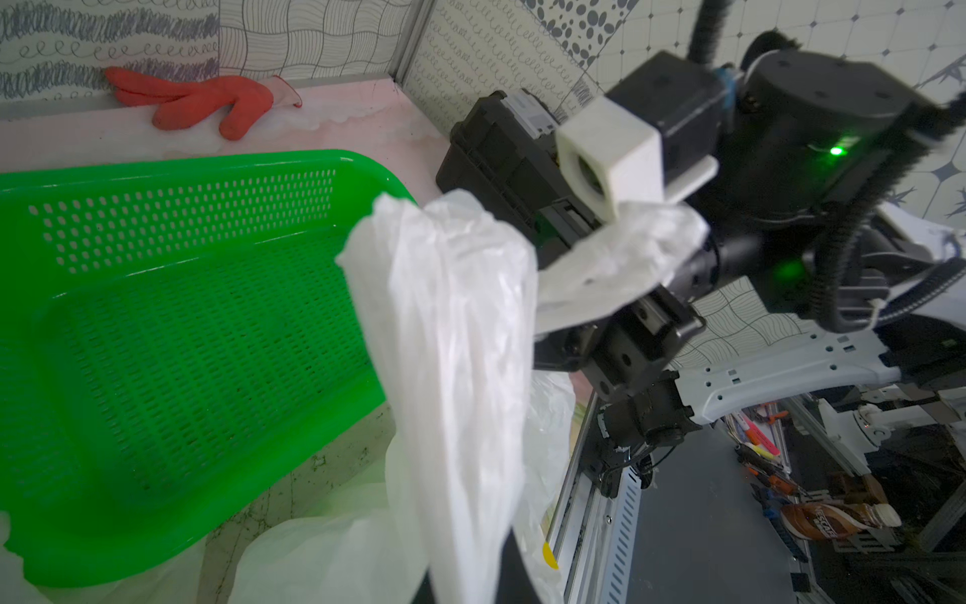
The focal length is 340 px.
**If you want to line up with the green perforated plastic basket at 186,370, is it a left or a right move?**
left

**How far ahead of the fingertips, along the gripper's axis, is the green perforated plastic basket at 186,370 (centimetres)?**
18.3

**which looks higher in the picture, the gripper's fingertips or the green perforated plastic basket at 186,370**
the green perforated plastic basket at 186,370

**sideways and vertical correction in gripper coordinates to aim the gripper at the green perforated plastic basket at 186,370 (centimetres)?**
left by 26.2, then down by 10.9

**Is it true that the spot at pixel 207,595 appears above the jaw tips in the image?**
no

